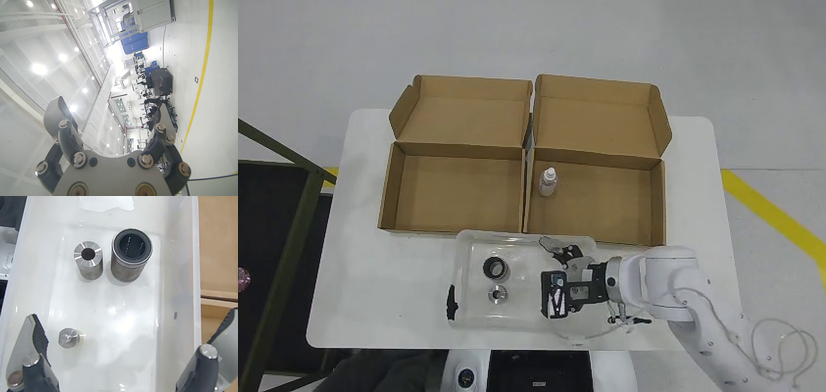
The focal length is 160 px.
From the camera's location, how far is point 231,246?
0.966 ft

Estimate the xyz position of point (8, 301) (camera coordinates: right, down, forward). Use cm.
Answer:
(-10.4, 0.7, 15.2)

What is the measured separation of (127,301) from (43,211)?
169mm

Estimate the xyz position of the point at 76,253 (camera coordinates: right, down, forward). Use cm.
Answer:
(-5.7, -5.3, 21.9)

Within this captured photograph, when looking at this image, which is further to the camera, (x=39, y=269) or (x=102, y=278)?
(x=102, y=278)

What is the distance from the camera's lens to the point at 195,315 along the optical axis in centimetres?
16.0

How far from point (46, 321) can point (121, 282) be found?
0.427 ft

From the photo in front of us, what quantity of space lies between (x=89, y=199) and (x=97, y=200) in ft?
0.035

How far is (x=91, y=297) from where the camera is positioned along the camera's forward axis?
0.847 feet

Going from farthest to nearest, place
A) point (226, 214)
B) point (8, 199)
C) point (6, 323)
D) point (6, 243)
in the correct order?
point (6, 243)
point (8, 199)
point (226, 214)
point (6, 323)

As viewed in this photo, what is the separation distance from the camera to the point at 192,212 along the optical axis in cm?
19.1

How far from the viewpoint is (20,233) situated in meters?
0.169

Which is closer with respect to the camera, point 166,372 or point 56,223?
point 166,372

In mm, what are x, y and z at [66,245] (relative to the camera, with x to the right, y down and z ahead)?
(-89, -81, 277)

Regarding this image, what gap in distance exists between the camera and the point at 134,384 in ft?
0.756

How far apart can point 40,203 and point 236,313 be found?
0.237 meters

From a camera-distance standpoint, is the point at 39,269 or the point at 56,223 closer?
the point at 39,269

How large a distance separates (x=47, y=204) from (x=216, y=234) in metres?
0.293

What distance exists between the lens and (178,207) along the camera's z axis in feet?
0.736

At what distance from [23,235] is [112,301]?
5.66 inches

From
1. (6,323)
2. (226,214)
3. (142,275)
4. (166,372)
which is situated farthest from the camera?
(226,214)

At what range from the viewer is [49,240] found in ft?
0.846

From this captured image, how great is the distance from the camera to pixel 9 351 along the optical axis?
0.495 ft
